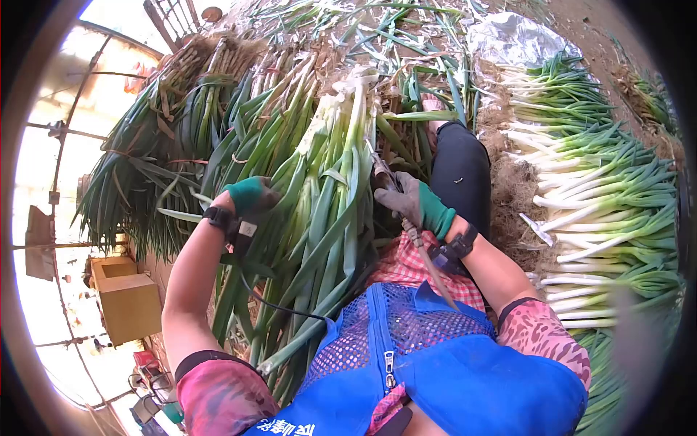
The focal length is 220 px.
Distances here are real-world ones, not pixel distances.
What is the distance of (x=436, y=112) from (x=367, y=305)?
563mm

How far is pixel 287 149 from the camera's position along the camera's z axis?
24.84 inches

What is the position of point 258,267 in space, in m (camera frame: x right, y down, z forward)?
(-0.180, 0.082, 0.393)

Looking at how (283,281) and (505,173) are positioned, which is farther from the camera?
(505,173)

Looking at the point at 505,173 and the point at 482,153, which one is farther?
the point at 505,173

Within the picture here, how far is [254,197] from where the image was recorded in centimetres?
36.2

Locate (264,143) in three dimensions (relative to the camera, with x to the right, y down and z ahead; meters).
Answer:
(-0.257, -0.234, 0.581)

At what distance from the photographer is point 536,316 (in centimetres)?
20.4

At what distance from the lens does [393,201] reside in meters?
0.365

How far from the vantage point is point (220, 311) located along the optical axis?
1.007 ft

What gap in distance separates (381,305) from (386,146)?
45.3cm

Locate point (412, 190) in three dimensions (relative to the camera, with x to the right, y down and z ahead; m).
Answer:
(0.101, -0.057, 0.370)

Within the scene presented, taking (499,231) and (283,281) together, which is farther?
(499,231)

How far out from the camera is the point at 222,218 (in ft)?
0.999

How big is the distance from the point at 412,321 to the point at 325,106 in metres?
0.560

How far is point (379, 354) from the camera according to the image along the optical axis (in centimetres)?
21.0

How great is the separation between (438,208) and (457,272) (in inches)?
4.83

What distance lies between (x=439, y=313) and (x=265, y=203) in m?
0.331

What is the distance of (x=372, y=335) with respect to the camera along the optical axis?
240 mm

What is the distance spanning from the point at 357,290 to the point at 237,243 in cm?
23.2

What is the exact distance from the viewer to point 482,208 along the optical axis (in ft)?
1.251
